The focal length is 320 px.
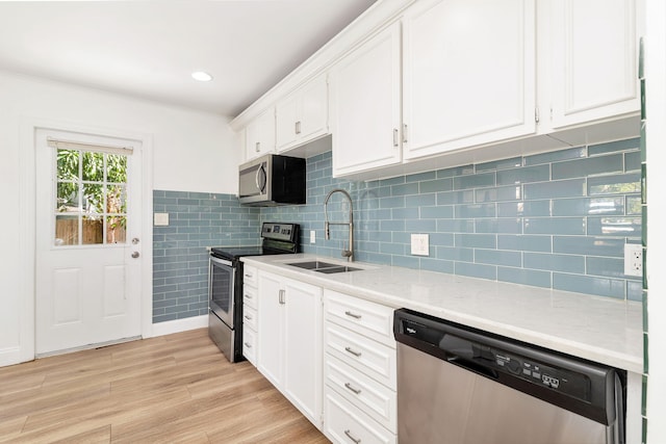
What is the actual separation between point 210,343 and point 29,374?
4.32 feet

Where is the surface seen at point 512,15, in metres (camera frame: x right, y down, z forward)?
(0.65, -0.75, 1.16)

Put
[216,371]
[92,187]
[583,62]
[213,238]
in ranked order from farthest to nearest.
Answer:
[213,238], [92,187], [216,371], [583,62]

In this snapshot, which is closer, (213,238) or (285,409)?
(285,409)

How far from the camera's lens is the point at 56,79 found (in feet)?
9.10

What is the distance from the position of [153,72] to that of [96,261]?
1802mm

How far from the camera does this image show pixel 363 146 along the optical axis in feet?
6.03

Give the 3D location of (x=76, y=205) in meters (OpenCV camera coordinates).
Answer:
(-2.35, -0.15, 2.94)

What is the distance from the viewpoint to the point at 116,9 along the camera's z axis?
186 centimetres

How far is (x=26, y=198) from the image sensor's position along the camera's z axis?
2.68m

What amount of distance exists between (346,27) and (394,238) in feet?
4.33

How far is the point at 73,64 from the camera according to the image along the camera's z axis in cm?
250

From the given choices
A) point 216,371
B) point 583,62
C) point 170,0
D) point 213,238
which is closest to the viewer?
point 583,62

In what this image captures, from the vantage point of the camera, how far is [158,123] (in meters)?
3.30

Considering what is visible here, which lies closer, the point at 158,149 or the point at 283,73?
the point at 283,73

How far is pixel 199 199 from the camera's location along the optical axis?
138 inches

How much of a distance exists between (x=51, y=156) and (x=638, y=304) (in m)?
4.03

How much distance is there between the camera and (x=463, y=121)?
1322 millimetres

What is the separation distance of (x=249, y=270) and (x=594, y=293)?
2124mm

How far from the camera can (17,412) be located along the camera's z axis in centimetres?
198

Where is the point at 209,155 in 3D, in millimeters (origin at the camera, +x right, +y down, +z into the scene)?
(-1382, -746, 3596)

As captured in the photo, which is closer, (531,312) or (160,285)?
(531,312)

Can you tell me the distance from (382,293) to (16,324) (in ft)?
10.4
